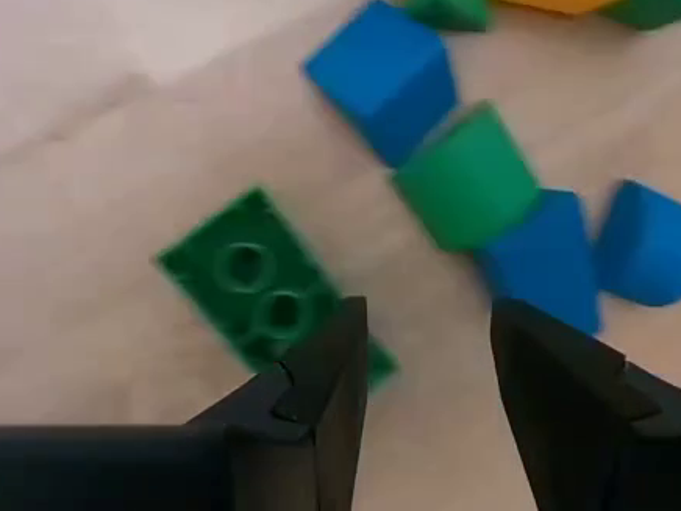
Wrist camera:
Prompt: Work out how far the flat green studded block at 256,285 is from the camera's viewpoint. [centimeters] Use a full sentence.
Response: In camera coordinates, the flat green studded block at 256,285 has a depth of 13.0 cm.

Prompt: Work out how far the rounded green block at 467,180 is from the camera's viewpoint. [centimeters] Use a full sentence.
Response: In camera coordinates, the rounded green block at 467,180 has a depth of 14.2 cm.

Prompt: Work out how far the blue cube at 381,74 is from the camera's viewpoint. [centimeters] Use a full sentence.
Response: In camera coordinates, the blue cube at 381,74 has a depth of 13.3 cm.

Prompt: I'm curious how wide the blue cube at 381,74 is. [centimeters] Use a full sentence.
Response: Edge to edge, the blue cube at 381,74 spans 3.8 cm.

